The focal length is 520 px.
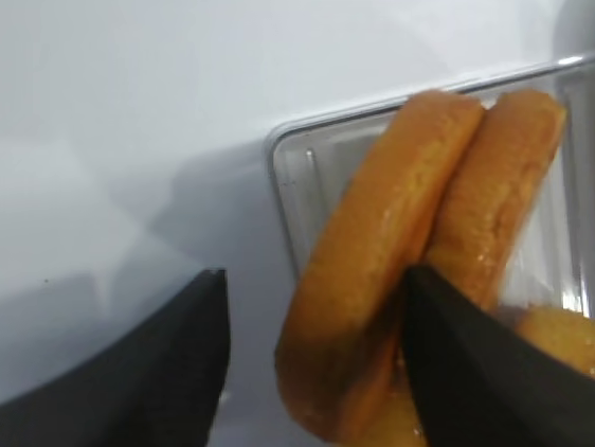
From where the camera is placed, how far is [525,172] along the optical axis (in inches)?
4.63

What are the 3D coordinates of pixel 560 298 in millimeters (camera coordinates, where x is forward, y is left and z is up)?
(219, -111, -31)

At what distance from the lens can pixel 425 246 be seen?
0.395ft

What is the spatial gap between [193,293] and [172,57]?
0.108m

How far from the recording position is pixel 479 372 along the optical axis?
3.01 inches

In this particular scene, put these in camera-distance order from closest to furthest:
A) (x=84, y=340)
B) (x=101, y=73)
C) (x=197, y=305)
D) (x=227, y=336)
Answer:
(x=197, y=305)
(x=227, y=336)
(x=101, y=73)
(x=84, y=340)

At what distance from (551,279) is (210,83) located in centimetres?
15.9

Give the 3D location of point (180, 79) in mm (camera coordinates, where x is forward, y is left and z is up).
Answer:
(183, 41, 51)

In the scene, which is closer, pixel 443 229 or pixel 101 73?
pixel 443 229

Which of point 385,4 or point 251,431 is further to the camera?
point 251,431

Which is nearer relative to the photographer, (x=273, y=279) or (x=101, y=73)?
(x=101, y=73)

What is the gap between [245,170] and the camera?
193mm

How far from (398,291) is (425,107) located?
43 mm

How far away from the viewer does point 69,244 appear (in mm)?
194

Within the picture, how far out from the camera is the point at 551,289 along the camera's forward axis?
8.55 inches

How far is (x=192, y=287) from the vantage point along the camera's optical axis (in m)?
0.108

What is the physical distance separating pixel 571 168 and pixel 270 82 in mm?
124

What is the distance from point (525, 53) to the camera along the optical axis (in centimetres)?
19.1

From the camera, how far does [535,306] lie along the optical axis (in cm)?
19.7

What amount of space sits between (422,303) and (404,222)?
0.056 ft

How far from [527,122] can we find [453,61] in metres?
0.076

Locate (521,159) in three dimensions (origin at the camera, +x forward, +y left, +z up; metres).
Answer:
(0.118, -0.051, 0.015)

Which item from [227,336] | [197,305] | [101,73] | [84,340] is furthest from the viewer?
[84,340]
